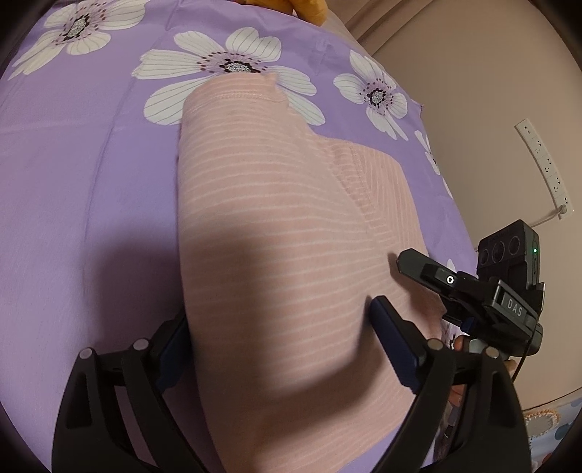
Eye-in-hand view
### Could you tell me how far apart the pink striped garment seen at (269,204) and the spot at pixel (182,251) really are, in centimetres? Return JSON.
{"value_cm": 4.4}

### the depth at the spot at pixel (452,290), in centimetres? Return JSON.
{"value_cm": 11.7}

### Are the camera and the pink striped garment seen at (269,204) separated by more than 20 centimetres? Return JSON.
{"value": false}

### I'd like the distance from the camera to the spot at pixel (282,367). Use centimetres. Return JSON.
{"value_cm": 7.6}

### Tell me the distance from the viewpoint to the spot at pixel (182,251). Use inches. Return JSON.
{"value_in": 3.6}

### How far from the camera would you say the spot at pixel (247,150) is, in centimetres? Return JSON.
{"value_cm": 9.6}

